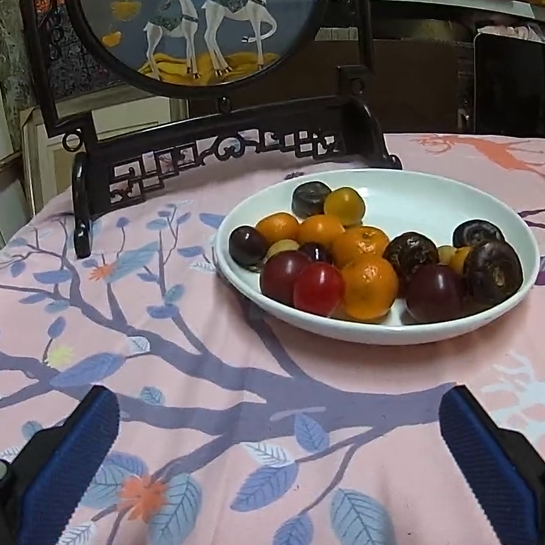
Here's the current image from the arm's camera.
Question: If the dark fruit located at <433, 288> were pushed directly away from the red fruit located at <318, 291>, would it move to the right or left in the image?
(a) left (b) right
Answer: (b) right

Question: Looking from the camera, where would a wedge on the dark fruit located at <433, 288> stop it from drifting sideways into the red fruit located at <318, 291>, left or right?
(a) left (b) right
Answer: (a) left

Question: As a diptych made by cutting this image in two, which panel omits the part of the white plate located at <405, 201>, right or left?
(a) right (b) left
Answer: (b) left

